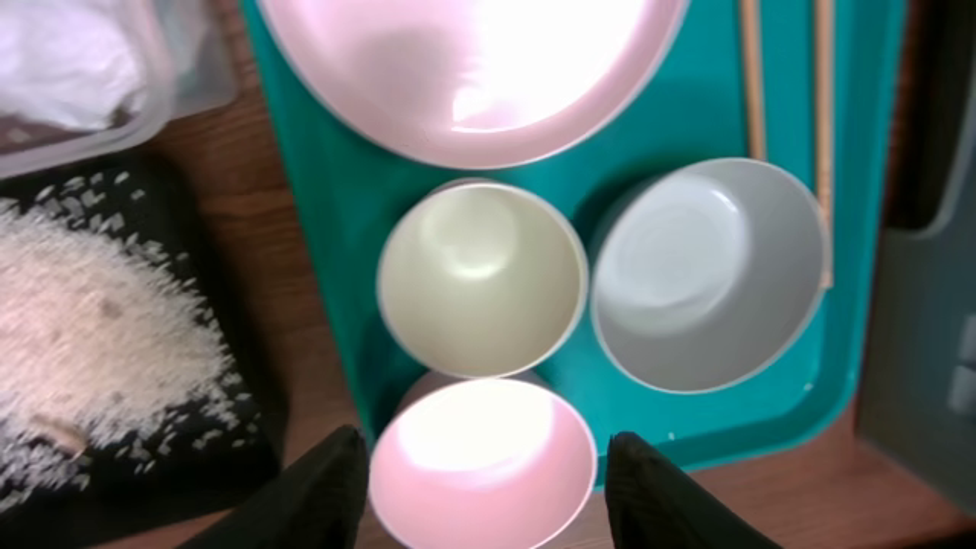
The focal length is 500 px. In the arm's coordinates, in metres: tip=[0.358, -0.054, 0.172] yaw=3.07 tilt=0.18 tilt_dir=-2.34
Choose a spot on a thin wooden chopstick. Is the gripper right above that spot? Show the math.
Thin wooden chopstick: pixel (751, 28)
Spot straight below the gripper: (449, 238)
Gap right in the image ≈ 0.150 m
Gap up in the image ≈ 0.103 m
Image right, in the arm's axes = (cos(yaw), sin(yaw)) = (cos(3.07), sin(3.07)) = (-0.997, 0.072)
Image up, in the arm's axes = (-sin(yaw), cos(yaw)) = (-0.072, -0.997)
Move = gap right · image right + gap up · image up = 0.150 · (-0.997, 0.072) + 0.103 · (-0.072, -0.997) = (-0.157, -0.092) m
New position = tip + move = (0.358, -0.054) + (-0.157, -0.092) = (0.201, -0.146) m
Distance to move = √((-0.157)² + (-0.092)²) = 0.182 m
Lined up (within 0.02 m)? 0.182 ≥ 0.02, so no
